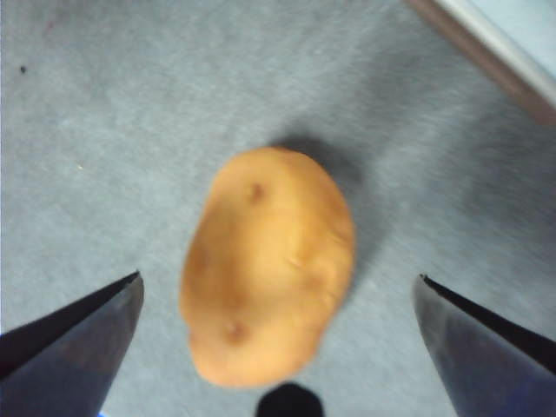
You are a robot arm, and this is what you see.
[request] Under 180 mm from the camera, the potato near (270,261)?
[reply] Yes
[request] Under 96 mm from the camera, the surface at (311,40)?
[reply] No
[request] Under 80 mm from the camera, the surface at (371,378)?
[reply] No
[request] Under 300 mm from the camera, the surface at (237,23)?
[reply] Yes
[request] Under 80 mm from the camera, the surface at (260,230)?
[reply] No
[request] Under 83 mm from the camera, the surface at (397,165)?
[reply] No
